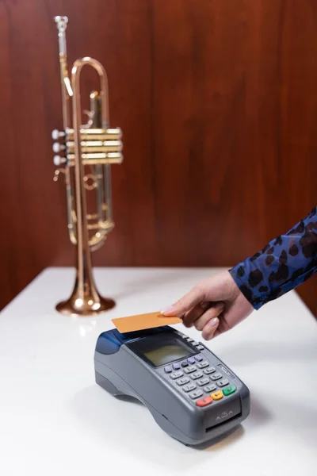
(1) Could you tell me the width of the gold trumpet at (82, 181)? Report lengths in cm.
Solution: Looks like 10.9 centimetres.
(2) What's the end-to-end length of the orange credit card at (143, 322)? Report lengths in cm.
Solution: Roughly 8.0 centimetres.
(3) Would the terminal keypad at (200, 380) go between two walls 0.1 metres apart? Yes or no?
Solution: yes
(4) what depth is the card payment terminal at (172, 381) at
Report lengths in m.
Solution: That's 0.857 metres.
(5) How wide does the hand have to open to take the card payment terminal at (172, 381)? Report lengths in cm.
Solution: It measures about 9.4 centimetres.
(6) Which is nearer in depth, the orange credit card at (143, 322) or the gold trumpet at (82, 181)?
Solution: The orange credit card is closer to the camera.
